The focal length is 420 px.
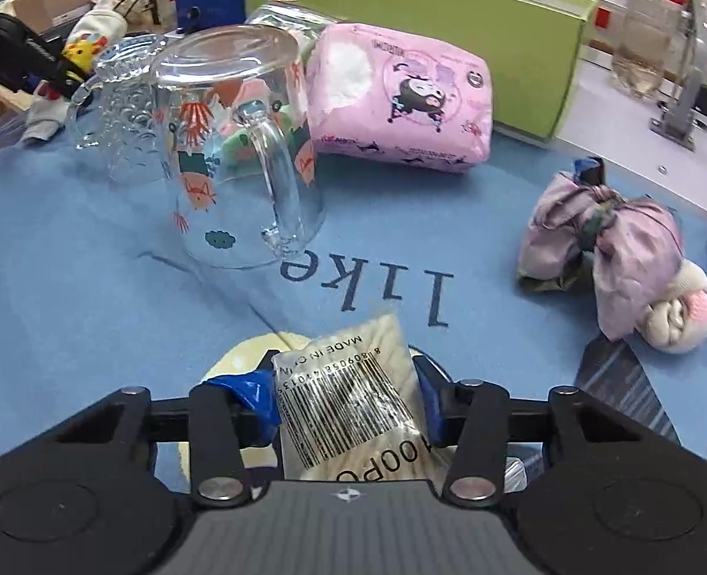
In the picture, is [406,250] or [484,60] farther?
[484,60]

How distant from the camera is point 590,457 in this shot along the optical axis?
0.195ft

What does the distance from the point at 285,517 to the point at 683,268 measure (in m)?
0.200

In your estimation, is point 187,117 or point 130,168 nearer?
point 187,117

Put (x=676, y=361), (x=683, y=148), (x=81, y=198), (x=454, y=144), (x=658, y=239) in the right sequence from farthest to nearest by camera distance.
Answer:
(x=683, y=148) → (x=81, y=198) → (x=454, y=144) → (x=676, y=361) → (x=658, y=239)

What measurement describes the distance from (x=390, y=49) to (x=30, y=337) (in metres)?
0.249

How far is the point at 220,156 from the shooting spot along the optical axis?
162mm

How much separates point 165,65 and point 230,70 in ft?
0.116

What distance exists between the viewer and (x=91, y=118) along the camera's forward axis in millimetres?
247

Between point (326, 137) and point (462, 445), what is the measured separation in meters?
0.181

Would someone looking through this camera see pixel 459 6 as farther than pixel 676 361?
Yes

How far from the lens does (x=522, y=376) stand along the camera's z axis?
16.9 centimetres

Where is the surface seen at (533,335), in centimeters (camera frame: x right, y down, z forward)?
(8.1, 2.2, 18.2)

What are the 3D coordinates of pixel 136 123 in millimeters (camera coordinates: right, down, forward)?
(-136, -100, 229)

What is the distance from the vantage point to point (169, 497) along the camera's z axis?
52mm

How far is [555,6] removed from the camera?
11.97 inches

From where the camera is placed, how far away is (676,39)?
0.276m

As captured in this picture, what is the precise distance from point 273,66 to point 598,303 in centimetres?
16.5

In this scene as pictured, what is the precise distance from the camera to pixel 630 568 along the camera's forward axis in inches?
1.41

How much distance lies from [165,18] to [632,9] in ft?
1.961

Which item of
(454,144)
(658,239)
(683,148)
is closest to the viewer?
(658,239)

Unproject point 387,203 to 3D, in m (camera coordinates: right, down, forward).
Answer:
(0.019, -0.047, 0.239)

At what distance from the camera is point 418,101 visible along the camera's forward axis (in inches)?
8.44
